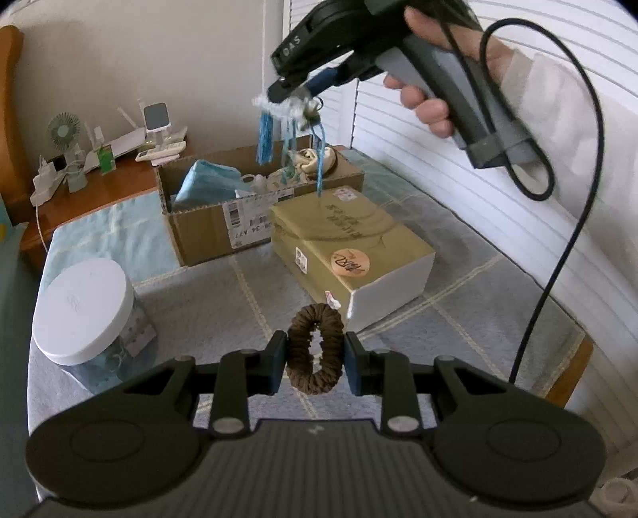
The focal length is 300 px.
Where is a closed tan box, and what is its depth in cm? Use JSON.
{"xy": [351, 247], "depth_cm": 23.5}
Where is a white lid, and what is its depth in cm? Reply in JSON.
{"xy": [86, 314], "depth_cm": 16.3}
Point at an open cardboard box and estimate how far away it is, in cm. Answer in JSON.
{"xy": [207, 222], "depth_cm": 27.2}
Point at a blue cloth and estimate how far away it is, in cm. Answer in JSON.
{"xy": [207, 181], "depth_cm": 27.6}
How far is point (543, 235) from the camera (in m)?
0.29
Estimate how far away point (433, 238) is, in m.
0.34
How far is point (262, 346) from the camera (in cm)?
23.7
